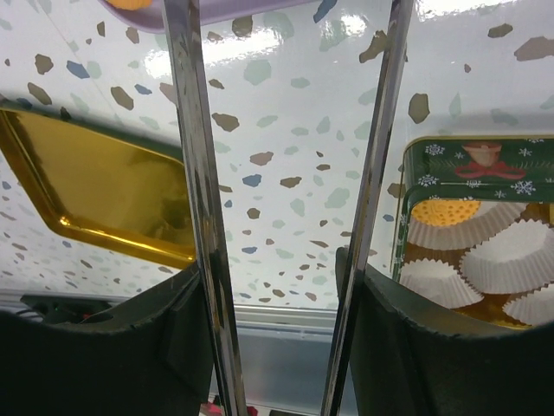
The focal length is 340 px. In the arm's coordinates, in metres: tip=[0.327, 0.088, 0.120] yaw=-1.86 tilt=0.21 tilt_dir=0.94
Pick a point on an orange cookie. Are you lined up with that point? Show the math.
Orange cookie: at (437, 212)
Where the gripper would land: (280, 254)
Error right in the picture ≈ 0.092 m
Error up in the picture ≈ -0.055 m, ignoring height (the point only appears above the landing spot because of the viewpoint)
Picture right, in the arm's axes = (cos(yaw), sin(yaw)) = (cos(-1.86), sin(-1.86)) = (-0.285, -0.958)
Picture up, in the arm's axes = (-sin(yaw), cos(yaw)) = (0.958, -0.285)
Move = error right × picture right + error up × picture up = 0.092 × (-0.285, -0.958) + (-0.055) × (0.958, -0.285) = (-0.079, -0.072) m
New position = tip + move = (0.327, 0.088) + (-0.079, -0.072) = (0.248, 0.016) m
Distance to move = √((-0.079)² + (-0.072)²) = 0.107 m
Lined up (within 0.02 m)? 0.107 ≥ 0.02, so no
